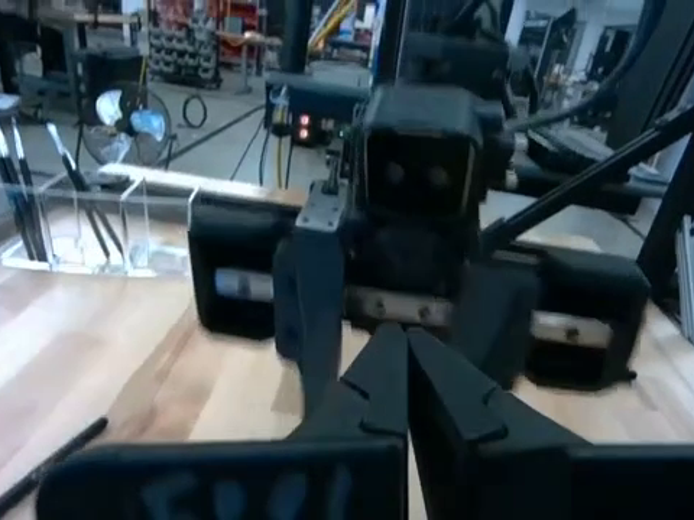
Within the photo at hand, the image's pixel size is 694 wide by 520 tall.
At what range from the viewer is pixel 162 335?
37.7 cm

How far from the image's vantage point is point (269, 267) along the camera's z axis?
0.197 m

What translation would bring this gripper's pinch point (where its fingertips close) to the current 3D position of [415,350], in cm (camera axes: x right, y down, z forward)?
(-0.2, -0.3, -2.0)

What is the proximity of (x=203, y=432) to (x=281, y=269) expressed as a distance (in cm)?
17.4

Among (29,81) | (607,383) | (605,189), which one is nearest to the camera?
(607,383)

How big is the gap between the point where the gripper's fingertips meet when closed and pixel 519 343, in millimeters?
75

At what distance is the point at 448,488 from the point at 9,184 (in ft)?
1.595

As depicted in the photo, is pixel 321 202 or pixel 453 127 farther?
pixel 321 202

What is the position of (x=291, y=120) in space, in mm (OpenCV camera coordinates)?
(-105, -264, 895)

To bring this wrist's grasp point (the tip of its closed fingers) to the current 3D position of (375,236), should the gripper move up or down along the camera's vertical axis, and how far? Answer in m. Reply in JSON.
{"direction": "up", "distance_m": 0.030}

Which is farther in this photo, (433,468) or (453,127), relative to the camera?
(453,127)

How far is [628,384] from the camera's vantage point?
0.392 metres

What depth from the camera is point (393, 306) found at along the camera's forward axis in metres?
0.193

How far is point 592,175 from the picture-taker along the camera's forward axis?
50.9 centimetres

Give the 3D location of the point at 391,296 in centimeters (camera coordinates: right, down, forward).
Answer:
(1.8, 1.5, 19.2)

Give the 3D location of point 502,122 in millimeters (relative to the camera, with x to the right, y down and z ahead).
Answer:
(59, -53, 177)

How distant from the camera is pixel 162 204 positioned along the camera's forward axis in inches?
17.53

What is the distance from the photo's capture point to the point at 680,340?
471mm

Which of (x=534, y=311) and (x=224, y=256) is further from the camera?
(x=224, y=256)

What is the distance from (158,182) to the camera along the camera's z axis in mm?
639

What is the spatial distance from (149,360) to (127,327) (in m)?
0.048

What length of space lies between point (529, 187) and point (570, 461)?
0.840 metres

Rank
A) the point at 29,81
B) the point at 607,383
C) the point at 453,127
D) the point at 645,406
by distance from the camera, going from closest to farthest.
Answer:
the point at 453,127 < the point at 607,383 < the point at 645,406 < the point at 29,81

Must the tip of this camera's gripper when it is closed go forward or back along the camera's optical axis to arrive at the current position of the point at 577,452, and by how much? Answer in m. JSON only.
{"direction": "back", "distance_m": 0.073}

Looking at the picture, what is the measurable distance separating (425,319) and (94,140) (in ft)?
10.440

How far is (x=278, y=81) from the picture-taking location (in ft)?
2.780
